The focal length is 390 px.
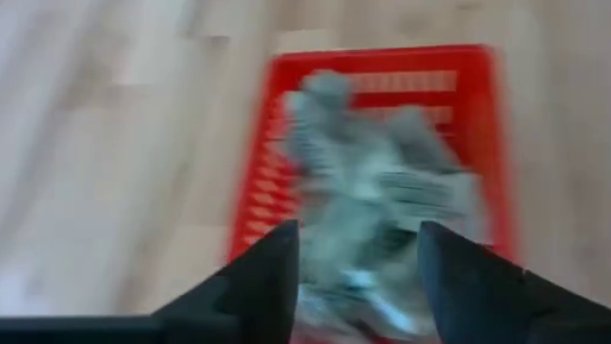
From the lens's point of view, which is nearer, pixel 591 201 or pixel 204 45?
pixel 591 201

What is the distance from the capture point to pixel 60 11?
37.5cm

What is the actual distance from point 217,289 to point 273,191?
124mm

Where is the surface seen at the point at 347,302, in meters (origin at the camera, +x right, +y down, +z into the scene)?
(0.017, 0.052, 0.152)

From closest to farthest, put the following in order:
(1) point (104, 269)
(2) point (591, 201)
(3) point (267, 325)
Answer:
(3) point (267, 325) → (2) point (591, 201) → (1) point (104, 269)

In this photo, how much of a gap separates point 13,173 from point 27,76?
0.099 metres

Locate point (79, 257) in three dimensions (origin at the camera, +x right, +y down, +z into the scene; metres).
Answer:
(-0.140, 0.053, 0.245)

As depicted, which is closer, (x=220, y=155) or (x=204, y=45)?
(x=220, y=155)

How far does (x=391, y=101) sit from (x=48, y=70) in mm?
299

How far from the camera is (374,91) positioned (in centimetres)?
20.9

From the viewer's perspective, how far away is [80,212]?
10.27 inches

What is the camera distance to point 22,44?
0.364 m

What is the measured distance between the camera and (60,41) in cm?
35.3

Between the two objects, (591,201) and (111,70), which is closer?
(591,201)

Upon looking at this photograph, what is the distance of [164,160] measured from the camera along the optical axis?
0.265 metres

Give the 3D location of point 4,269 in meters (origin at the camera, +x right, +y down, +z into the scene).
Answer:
(-0.191, 0.062, 0.253)

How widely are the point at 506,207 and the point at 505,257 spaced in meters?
0.020

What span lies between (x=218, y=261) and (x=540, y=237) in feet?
0.569

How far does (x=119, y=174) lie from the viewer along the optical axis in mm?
269

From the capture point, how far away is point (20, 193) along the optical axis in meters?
0.280

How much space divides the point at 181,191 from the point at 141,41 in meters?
0.156

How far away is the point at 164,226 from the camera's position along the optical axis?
0.242 meters

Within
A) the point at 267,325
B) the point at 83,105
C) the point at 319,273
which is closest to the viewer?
the point at 267,325
